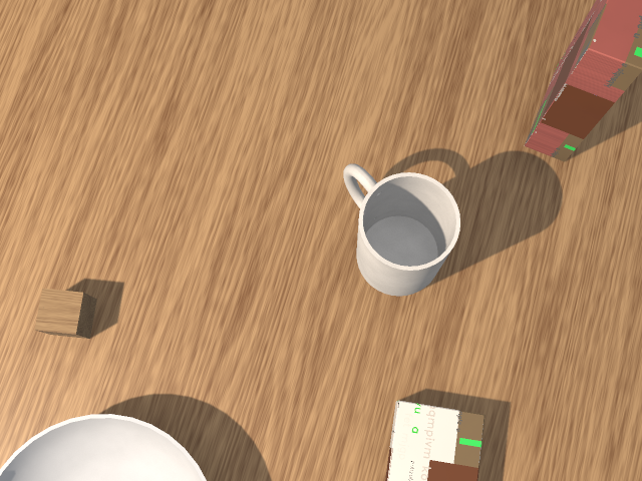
What is the depth value of the mug at <402, 228>?
A. 161 mm
B. 658 mm
C. 325 mm
D. 1331 mm
B
What's farther from the viewpoint: the spot at <422, 437> or the spot at <125, 116>?
A. the spot at <422, 437>
B. the spot at <125, 116>
B
What is the distance between the mug at <402, 228> and the cube at <65, 313>, measured point to point?
A. 65 mm
B. 138 mm
C. 31 mm
D. 293 mm
D
Given 900 mm, is the cube at <65, 313> nearer the camera than that?
A. Yes
B. No
A
Determine the additional camera distance of the spot at <14, 413> over the spot at <594, 85>.
A. 163 mm
B. 100 mm
C. 61 mm
B
what depth is the spot at <444, 445> at
A. 589 mm
B. 281 mm
C. 134 mm
A
Distance of the spot at <345, 179> from the lens?
A. 218 mm
B. 612 mm
C. 1025 mm
D. 366 mm
B
Is the spot at <630, 93> nearer than 1000 mm to the camera or not?
A. No
B. Yes
B
